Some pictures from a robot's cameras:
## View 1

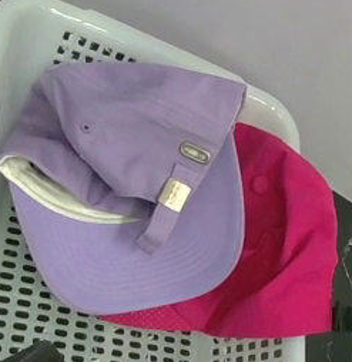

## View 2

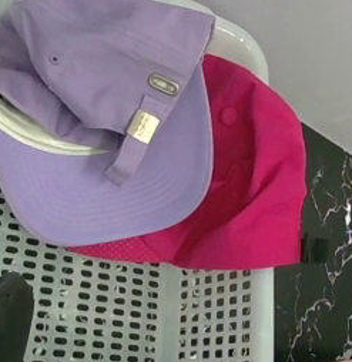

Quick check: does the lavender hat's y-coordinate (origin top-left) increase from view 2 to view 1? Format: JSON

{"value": "yes"}

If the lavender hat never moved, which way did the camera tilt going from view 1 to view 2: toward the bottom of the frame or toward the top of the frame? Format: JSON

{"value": "toward the bottom of the frame"}

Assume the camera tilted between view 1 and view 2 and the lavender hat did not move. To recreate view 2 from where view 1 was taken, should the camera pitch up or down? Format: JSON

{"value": "down"}

